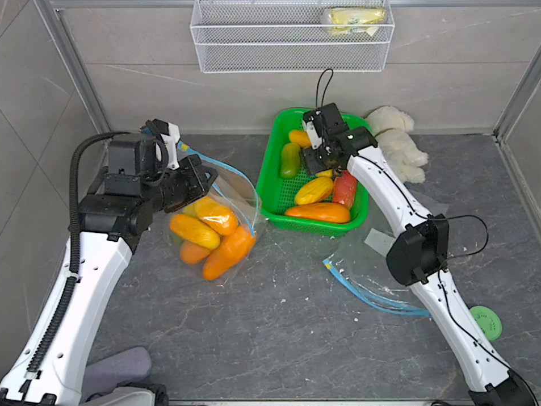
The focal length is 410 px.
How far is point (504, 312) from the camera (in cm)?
89.4
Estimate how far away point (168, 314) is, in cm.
89.2
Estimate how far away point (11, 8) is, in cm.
84.4
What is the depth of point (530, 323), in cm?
87.7
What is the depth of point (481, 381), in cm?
66.9
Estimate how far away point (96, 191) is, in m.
0.56
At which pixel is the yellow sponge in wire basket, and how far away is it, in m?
(341, 20), 0.869 m
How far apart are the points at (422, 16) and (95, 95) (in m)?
0.89
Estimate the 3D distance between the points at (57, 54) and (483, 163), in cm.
116.1
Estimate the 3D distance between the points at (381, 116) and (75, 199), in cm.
85.2
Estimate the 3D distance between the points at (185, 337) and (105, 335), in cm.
16.8
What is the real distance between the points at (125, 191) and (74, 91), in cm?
68.5
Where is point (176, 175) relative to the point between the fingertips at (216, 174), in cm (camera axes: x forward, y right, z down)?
-10.5, -4.6, 0.1
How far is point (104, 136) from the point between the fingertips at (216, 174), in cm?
21.6
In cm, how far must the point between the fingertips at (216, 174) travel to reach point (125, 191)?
21.9
